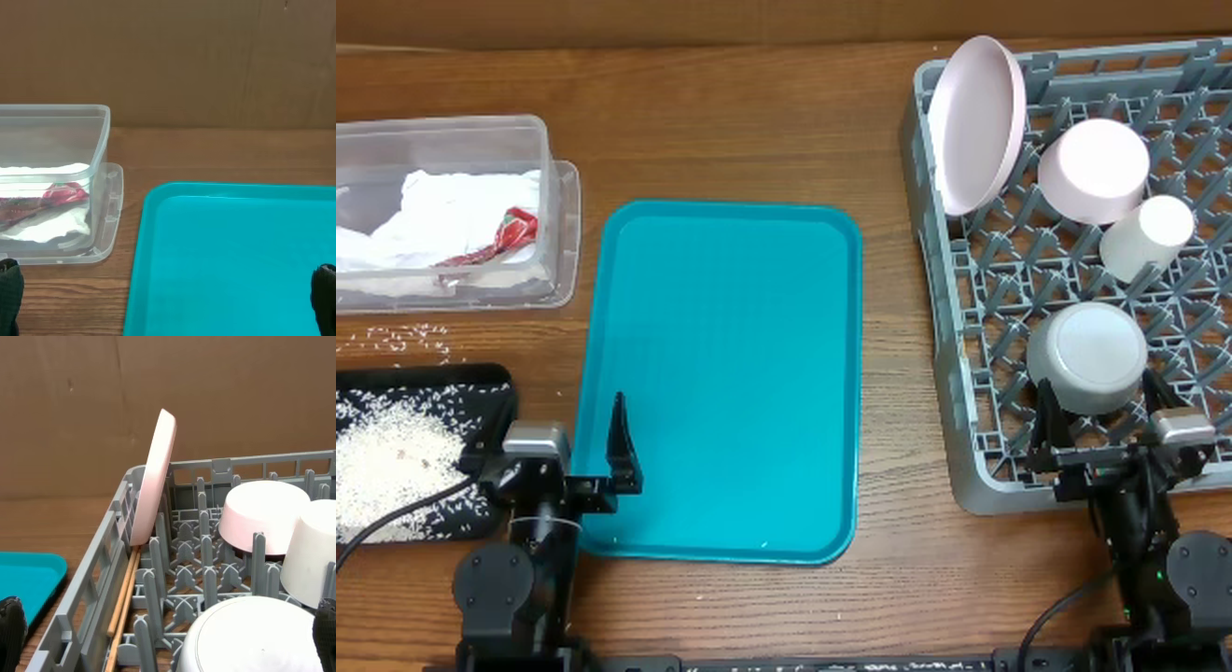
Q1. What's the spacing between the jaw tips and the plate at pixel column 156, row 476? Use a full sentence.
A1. The Euclidean distance from the gripper fingertips to the plate at pixel column 156, row 476 is 234 millimeters.

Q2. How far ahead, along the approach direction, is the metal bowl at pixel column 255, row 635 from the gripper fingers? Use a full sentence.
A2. Only counting the approach direction, the metal bowl at pixel column 255, row 635 is forward of the fingertip plane by 63 millimeters.

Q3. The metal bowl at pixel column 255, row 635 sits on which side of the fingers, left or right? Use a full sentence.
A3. Relative to the gripper, the metal bowl at pixel column 255, row 635 is on the right.

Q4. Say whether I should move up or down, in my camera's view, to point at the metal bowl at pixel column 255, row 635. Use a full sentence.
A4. Going by the hand-eye camera, the hand must shift toward the metal bowl at pixel column 255, row 635 down.

